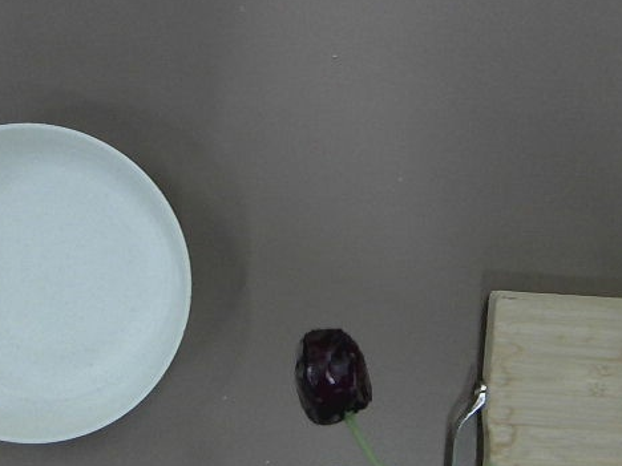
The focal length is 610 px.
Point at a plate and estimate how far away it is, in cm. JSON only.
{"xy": [44, 266], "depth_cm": 40.3}
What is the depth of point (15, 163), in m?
0.395
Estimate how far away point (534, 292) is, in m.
0.416
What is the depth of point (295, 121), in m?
0.407
